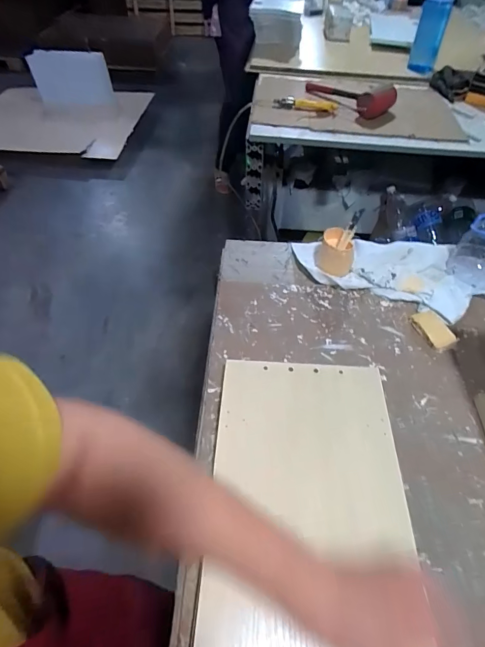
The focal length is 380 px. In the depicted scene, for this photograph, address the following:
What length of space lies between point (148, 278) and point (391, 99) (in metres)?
1.599

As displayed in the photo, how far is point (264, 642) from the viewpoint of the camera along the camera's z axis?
33.0cm

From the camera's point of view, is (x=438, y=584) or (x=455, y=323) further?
(x=455, y=323)

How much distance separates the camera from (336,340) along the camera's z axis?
1.815 feet

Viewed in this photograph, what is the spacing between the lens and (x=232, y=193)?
92.82 inches

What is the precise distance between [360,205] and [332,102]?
513 mm

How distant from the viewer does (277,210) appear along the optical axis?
1682 mm

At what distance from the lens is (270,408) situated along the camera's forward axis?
0.452 metres

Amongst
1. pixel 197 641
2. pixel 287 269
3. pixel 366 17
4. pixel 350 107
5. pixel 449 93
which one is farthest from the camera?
pixel 366 17

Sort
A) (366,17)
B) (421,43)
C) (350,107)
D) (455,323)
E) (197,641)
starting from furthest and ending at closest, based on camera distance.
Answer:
(366,17), (421,43), (350,107), (455,323), (197,641)

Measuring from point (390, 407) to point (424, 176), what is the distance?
1280 millimetres

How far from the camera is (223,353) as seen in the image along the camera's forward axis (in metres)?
0.538

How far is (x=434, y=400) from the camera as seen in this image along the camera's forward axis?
1.618ft

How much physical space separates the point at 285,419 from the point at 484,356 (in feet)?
1.059

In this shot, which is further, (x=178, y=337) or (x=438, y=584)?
(x=178, y=337)

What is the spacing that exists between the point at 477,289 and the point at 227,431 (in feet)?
1.603

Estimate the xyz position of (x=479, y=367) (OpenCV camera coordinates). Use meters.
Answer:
(0.341, 0.063, 0.523)

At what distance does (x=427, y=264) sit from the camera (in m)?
0.635

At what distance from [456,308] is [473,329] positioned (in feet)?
0.145

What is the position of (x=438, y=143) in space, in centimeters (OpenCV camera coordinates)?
(58.6, -53.7, 105.9)

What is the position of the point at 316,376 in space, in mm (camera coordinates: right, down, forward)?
(94, 66, 477)

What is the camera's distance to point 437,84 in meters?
1.307

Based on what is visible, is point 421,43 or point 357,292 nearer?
point 357,292
